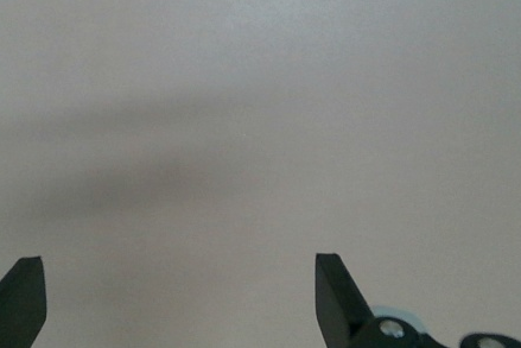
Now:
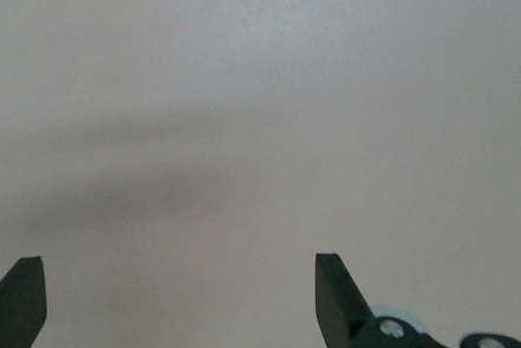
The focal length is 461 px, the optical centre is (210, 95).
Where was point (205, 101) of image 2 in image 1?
[200, 83]
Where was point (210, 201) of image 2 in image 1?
[206, 186]
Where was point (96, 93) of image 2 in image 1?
[87, 76]
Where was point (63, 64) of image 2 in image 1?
[51, 47]
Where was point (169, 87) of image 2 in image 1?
[161, 69]
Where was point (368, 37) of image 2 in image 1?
[368, 14]
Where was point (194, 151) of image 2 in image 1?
[188, 135]
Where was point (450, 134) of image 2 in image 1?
[453, 115]
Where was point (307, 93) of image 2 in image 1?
[306, 73]
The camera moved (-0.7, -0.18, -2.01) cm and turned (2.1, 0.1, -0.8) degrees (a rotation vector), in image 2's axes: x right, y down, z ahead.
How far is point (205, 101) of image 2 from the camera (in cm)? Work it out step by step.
Same point in image 1: (200, 83)
Lens distortion: small
Without the rotation = (200, 83) rotated by (-2.1, -0.1, 0.8) degrees = (199, 100)
Disparity in x = 199 - 205 = -6 px, too small to triangulate
Depth ~ 57.8 cm
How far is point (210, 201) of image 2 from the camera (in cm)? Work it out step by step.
Same point in image 1: (206, 186)
Lens distortion: small
Without the rotation = (206, 186) rotated by (-2.1, -0.1, 0.8) degrees = (204, 204)
Disparity in x = 204 - 210 = -6 px, too small to triangulate
Depth ~ 58.7 cm
